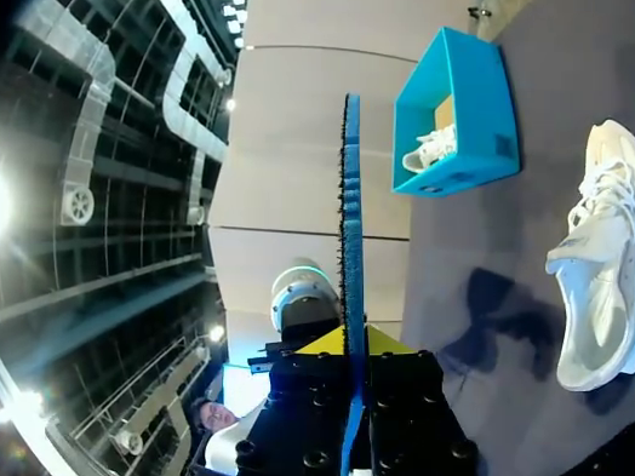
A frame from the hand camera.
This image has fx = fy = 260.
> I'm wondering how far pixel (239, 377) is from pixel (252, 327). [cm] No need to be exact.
45 cm
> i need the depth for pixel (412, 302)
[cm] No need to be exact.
84 cm
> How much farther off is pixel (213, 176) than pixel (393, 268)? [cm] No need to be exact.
488 cm
